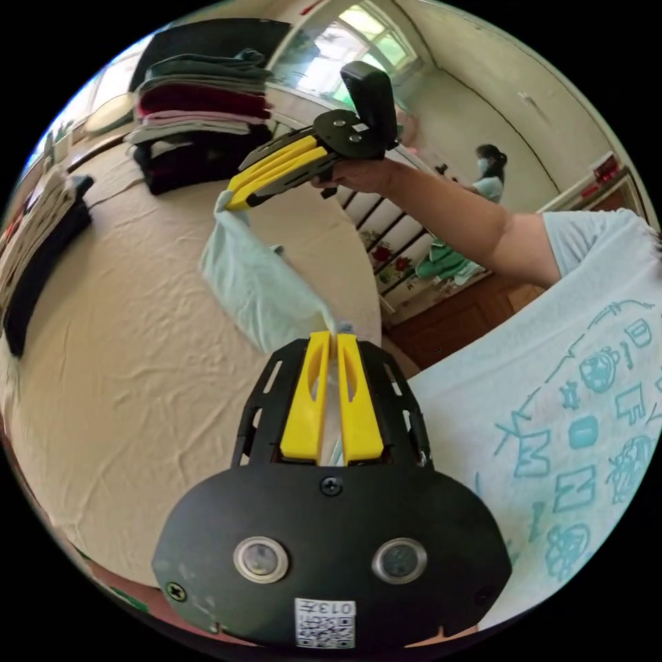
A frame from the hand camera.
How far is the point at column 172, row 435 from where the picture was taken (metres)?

0.187m

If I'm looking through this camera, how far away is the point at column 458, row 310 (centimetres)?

103.3cm

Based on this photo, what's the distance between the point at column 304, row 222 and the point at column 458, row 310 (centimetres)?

103.0cm

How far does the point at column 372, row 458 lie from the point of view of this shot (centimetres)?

6.1cm

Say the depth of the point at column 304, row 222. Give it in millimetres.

440mm

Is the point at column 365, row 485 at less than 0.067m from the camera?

yep

